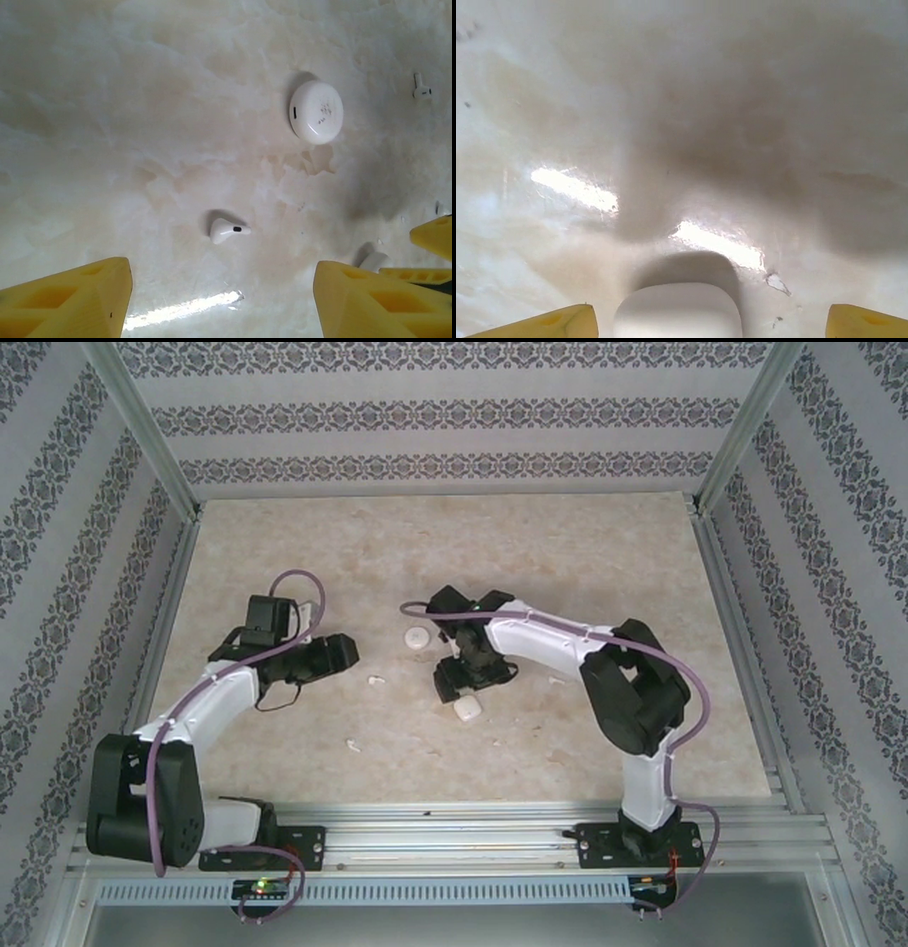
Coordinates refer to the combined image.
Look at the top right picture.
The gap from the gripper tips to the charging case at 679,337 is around 1.7 cm.
